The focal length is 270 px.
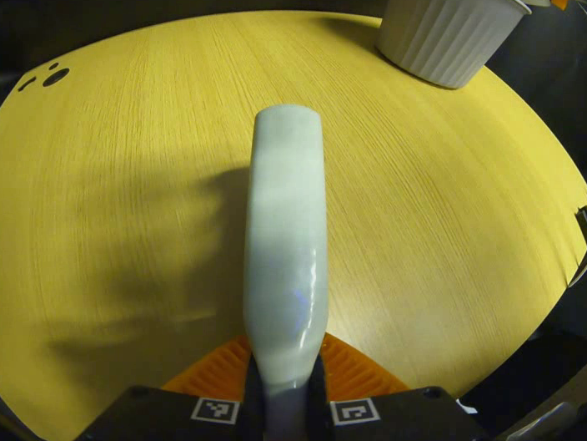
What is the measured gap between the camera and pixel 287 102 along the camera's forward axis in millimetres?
235

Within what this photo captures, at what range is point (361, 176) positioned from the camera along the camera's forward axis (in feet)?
0.71

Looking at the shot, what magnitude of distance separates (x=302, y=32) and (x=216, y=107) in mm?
240

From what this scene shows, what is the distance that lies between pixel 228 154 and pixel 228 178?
0.03m

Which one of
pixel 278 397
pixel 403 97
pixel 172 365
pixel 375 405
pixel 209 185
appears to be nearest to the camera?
pixel 375 405

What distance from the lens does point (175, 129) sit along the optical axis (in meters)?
0.21

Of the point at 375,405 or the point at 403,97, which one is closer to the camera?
the point at 375,405

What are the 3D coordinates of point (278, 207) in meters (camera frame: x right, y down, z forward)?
(-0.006, -0.006, 0.116)

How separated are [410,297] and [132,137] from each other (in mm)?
281

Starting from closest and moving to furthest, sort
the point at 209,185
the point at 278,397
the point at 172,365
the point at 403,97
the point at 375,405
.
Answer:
the point at 375,405
the point at 278,397
the point at 172,365
the point at 209,185
the point at 403,97

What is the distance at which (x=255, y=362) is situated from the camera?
0.10m

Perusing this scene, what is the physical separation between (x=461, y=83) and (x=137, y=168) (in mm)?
435

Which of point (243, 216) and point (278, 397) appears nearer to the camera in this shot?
point (278, 397)

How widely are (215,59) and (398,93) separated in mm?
229

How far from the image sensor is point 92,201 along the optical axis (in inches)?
6.79

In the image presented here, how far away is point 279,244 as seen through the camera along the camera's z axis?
0.11m

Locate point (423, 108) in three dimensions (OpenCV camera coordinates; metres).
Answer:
(0.160, -0.152, 0.272)

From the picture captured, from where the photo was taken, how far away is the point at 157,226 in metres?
0.17

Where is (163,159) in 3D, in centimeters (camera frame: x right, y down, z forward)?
(-10.8, -5.6, 19.6)

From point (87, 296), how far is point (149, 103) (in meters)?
0.21

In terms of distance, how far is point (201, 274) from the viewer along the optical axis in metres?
0.17

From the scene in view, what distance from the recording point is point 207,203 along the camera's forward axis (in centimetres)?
18.8

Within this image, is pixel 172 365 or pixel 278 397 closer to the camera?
pixel 278 397
